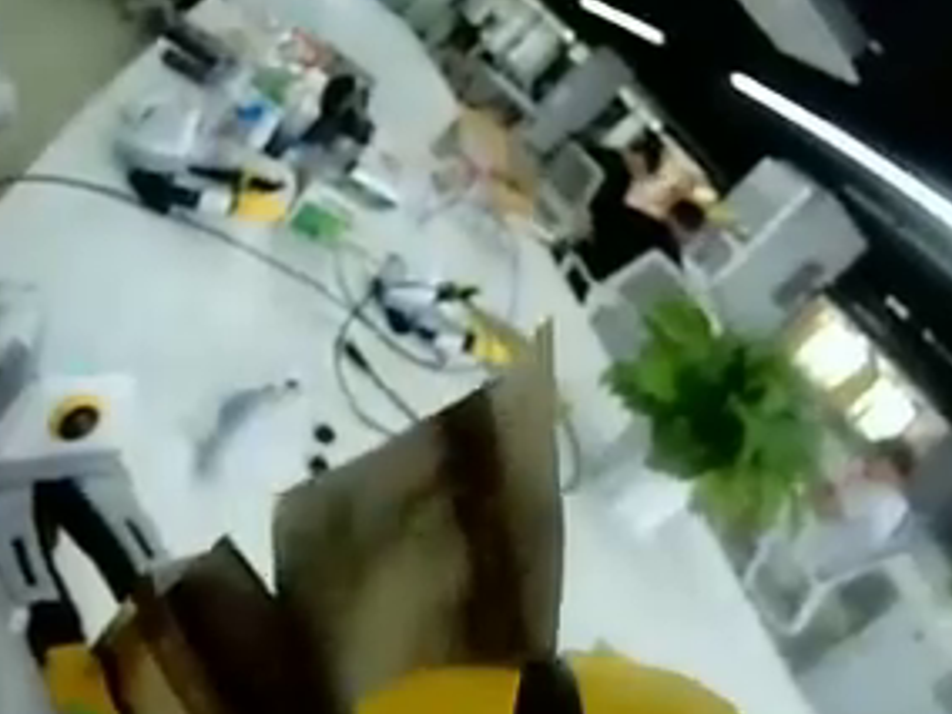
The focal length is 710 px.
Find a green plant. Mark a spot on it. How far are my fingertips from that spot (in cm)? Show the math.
Where the fingertips would meet: at (594, 627), depth ≈ 12.8 cm
Green plant: at (729, 403), depth ≈ 87.9 cm
Ahead = object depth - fingertip depth = 87.9 - 12.8 = 75.1 cm
Right of the fingertips ≈ 23.3 cm
Down from the fingertips ≈ 3.0 cm
Distance = √(ahead² + right² + down²) = √(75.1² + 23.3² + 3.0²) = 78.7 cm
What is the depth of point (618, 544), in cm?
93.9
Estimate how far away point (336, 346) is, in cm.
76.0
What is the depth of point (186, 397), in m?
0.514
